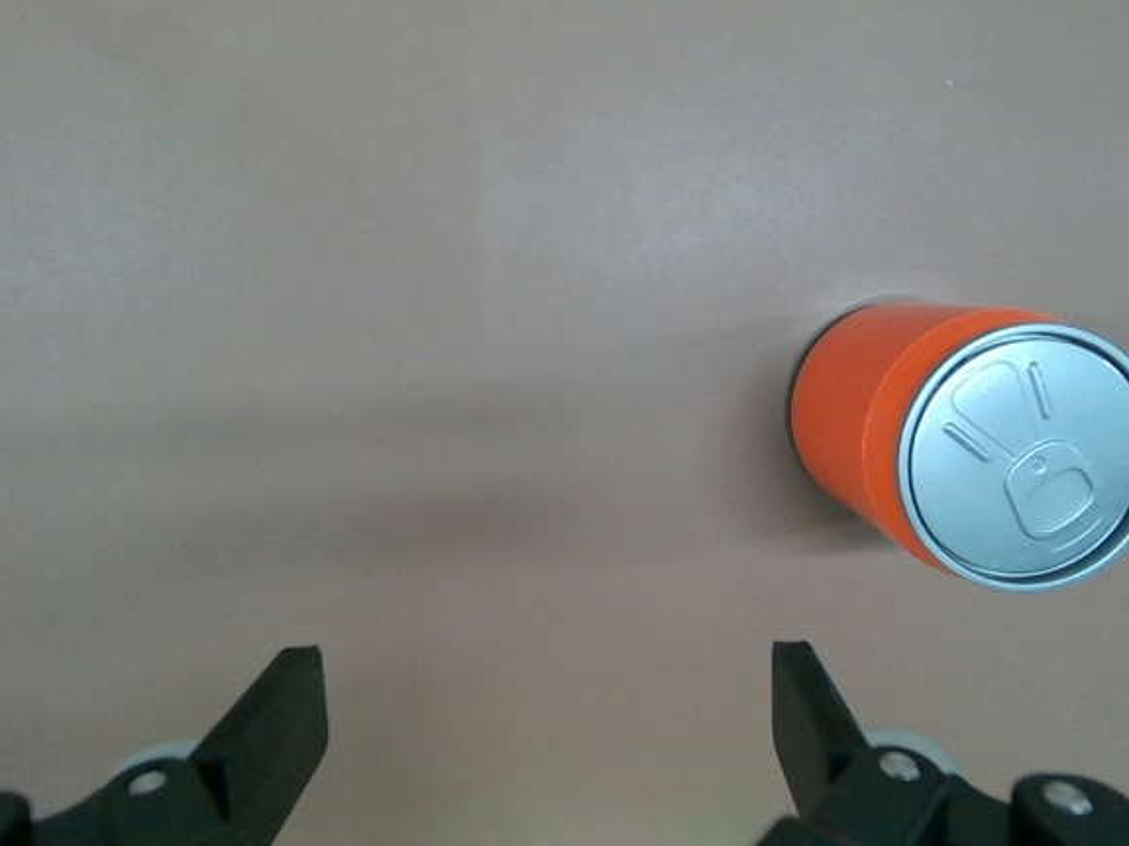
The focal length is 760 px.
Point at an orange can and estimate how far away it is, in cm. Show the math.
Pixel: (994, 434)
Edges: (927, 561), (1028, 310)
Apparent size = √((1028 - 927)² + (561 - 310)²) = 271 px
Actual size ≈ 16.8 cm
Depth = focal length · actual size / apparent size = 760 · 16.8 / 271 = 47.1 cm
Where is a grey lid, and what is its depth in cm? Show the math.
Pixel: (1033, 444)
Edges: (1032, 324), (1032, 587)
Apparent size = 587 - 324 = 263 px
Actual size ≈ 16.5 cm
Depth = focal length · actual size / apparent size = 760 · 16.5 / 263 = 47.7 cm
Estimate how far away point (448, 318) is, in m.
0.639
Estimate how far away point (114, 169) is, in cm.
61.6
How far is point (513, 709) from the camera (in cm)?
68.2
